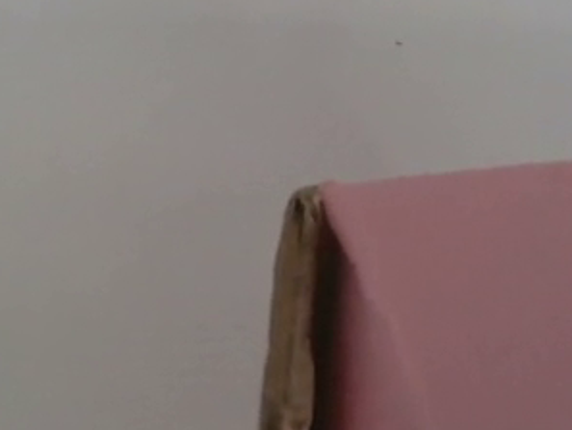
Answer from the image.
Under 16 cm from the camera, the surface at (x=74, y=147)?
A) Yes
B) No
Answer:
B
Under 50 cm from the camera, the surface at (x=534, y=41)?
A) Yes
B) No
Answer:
A
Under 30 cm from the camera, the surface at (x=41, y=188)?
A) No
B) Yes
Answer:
B
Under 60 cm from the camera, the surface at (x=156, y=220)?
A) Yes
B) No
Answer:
A
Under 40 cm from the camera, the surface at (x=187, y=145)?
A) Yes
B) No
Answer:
A
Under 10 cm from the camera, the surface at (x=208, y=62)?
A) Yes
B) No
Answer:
B
